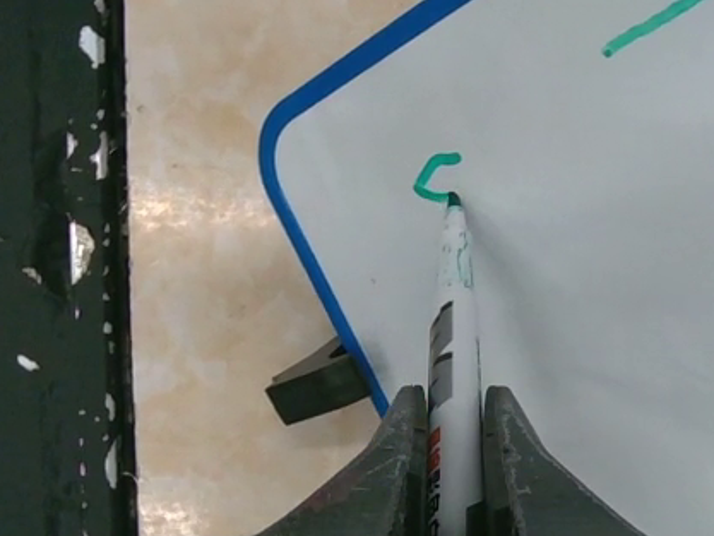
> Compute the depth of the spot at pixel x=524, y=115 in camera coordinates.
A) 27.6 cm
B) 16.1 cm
B) 16.1 cm
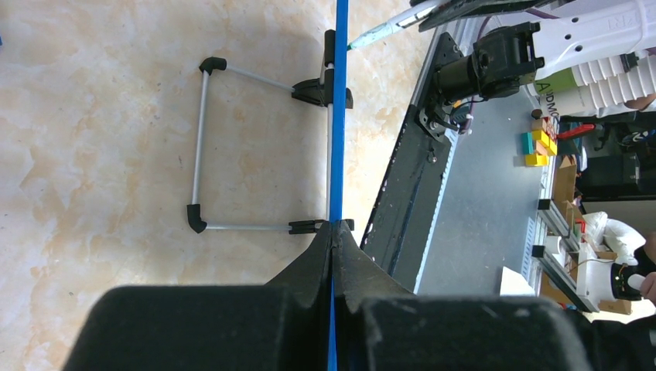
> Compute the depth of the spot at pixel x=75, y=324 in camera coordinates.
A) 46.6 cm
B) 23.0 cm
B) 23.0 cm
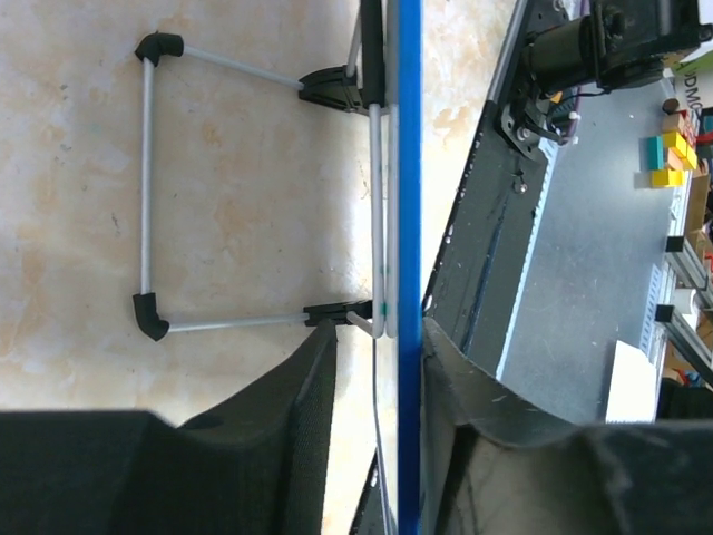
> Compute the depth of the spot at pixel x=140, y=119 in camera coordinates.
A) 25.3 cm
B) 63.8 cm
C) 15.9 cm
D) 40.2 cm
A) 25.3 cm
